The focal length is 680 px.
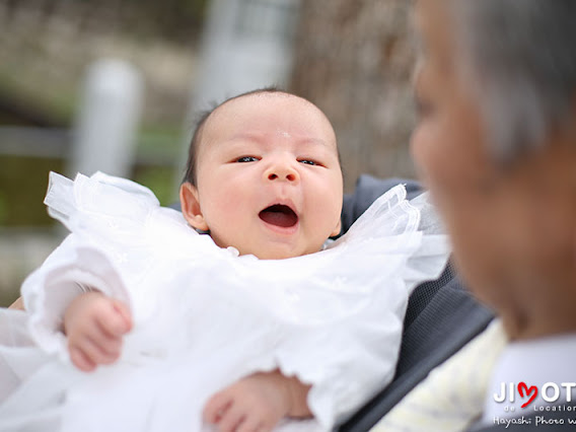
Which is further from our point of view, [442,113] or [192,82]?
[192,82]

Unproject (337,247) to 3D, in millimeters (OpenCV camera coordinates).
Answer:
(101, 66, 1391)

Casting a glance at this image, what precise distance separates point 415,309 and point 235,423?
44cm

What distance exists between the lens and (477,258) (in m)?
0.80

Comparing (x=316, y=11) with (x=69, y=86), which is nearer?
(x=316, y=11)

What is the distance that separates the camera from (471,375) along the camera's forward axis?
102 centimetres

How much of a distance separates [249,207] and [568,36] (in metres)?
0.79

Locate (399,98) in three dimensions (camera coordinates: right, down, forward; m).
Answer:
(0.64, -0.67, 3.90)

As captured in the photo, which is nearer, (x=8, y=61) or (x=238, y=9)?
(x=238, y=9)

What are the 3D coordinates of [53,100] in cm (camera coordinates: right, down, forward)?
(-316, -155, 903)

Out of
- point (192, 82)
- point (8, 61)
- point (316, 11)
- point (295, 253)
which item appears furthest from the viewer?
point (192, 82)

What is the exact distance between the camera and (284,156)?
4.74ft

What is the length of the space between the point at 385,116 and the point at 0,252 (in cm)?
276

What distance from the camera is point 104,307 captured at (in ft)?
3.64

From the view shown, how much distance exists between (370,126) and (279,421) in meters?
3.20

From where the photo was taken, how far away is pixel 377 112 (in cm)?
410

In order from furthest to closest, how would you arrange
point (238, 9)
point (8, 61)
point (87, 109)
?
point (8, 61), point (238, 9), point (87, 109)

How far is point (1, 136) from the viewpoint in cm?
468

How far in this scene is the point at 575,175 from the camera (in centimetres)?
72

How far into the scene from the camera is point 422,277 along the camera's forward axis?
1.24 metres

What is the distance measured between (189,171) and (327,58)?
3.21 meters

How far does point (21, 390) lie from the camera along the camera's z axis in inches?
45.4

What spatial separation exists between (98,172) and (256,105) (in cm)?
38
